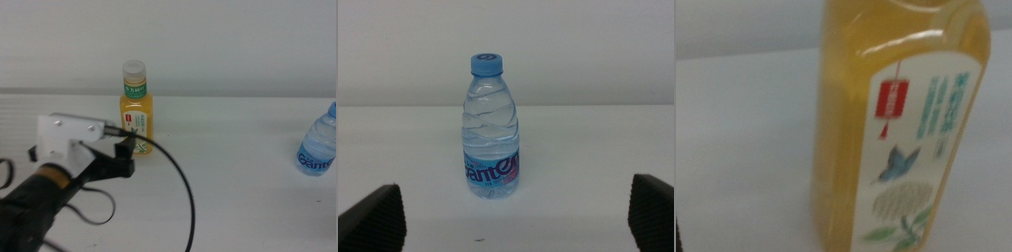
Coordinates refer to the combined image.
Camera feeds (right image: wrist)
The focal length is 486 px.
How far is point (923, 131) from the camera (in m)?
0.192
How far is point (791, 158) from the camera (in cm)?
30.4
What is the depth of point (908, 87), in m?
0.175
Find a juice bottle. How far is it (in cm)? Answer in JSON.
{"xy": [903, 116], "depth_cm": 18.4}
